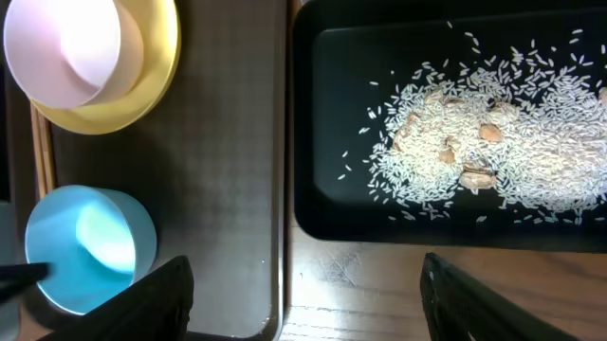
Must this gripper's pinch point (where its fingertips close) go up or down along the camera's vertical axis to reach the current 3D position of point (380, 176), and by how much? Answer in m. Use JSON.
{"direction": "up", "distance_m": 0.028}

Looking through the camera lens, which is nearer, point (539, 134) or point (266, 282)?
point (539, 134)

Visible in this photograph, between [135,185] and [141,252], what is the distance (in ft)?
0.25

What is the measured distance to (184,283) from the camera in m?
0.09

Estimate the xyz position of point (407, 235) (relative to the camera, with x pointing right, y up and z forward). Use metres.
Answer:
(0.089, -0.055, 0.256)

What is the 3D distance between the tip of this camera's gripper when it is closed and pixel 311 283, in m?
0.21

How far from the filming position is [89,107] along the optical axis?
1.022 feet

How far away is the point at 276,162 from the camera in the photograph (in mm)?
282

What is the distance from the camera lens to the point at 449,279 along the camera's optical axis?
2.98 inches

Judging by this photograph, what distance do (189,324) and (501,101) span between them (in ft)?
1.17

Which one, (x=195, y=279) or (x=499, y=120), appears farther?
(x=195, y=279)

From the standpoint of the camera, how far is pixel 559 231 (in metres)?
0.24

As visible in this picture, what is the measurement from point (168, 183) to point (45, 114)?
13.7 cm

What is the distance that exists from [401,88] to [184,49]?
204mm

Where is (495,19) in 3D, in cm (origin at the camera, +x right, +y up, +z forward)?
(15.5, 11.9, 24.2)

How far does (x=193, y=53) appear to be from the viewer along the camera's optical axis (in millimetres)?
291

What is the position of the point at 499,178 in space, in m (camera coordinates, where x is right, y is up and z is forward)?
(0.162, -0.008, 0.249)

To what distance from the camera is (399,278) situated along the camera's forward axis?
27.3cm

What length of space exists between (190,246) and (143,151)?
4.22 inches

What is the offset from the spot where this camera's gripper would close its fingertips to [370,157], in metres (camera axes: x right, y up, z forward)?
(0.061, 0.045, 0.173)

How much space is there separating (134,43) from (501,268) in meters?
0.38

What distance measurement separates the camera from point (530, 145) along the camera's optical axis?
0.24 meters

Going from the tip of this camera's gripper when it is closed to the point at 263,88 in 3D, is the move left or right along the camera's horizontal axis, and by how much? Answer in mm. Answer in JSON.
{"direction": "left", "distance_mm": 34}

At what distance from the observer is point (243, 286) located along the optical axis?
0.30 metres

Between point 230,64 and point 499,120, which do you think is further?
point 230,64
